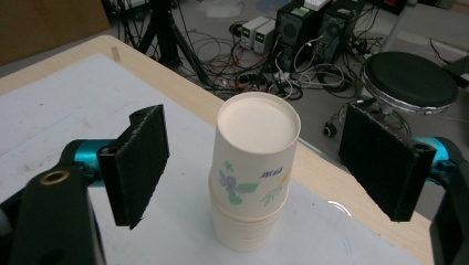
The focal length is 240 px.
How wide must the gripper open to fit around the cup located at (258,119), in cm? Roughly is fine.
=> 6 centimeters
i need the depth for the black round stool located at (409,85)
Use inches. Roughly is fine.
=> 32 inches
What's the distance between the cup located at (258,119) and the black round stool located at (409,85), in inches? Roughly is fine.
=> 35 inches
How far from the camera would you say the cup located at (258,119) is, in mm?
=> 172 millimeters
